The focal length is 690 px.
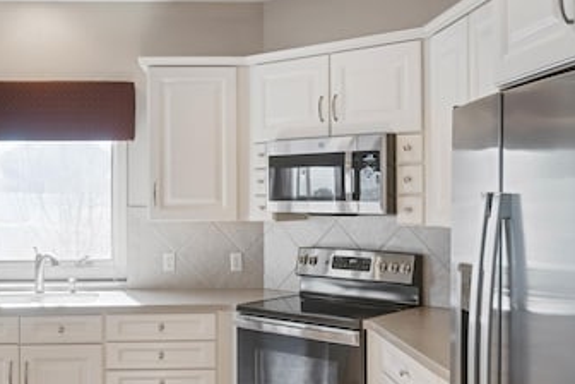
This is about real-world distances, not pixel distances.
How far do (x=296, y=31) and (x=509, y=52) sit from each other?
211cm

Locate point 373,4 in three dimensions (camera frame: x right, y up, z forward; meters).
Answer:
(0.43, 0.96, 3.68)

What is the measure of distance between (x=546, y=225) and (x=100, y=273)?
2.99m

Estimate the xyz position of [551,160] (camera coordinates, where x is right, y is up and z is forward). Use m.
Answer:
(0.54, 0.06, 1.50)

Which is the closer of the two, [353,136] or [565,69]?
[565,69]

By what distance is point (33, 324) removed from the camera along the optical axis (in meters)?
3.30

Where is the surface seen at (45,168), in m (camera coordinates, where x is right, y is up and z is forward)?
(-1.42, 0.14, 3.96)

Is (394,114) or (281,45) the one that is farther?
(281,45)

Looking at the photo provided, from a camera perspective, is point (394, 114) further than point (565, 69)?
Yes

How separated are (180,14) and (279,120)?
0.98m

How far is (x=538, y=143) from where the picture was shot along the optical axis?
5.12 ft

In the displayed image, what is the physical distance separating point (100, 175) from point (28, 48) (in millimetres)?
830

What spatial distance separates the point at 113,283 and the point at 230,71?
1.40 metres

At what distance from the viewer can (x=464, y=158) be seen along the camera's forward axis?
1.92m

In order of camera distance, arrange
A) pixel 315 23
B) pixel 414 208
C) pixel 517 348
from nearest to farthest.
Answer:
1. pixel 517 348
2. pixel 414 208
3. pixel 315 23

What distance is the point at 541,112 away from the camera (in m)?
1.55

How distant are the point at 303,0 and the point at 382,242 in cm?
140

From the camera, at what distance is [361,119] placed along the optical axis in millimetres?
3306

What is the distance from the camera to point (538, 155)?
1555mm

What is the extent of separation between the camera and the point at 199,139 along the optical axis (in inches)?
145

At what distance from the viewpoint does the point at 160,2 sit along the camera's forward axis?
3.97 metres

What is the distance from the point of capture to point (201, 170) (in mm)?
3672

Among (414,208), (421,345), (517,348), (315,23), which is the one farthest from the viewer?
(315,23)
